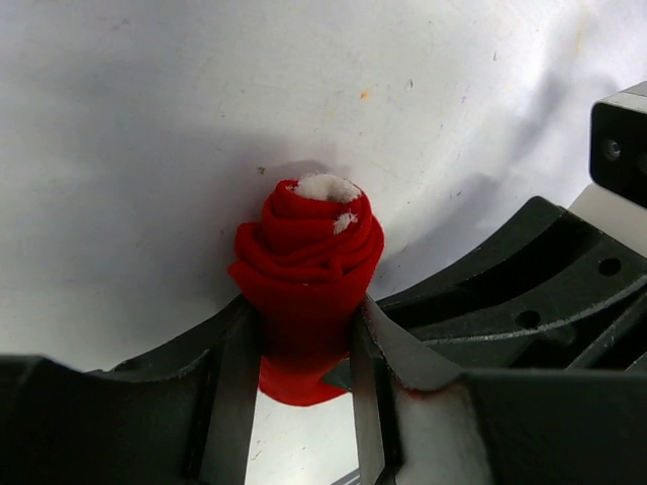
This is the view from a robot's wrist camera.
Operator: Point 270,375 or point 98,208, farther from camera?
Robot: Point 270,375, by depth.
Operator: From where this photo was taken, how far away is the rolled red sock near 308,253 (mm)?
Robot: Around 118 millimeters.
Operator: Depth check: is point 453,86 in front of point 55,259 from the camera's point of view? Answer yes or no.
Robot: no
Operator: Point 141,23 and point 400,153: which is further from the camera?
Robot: It would be point 400,153.
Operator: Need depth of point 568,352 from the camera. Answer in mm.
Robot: Close to 146 millimeters.
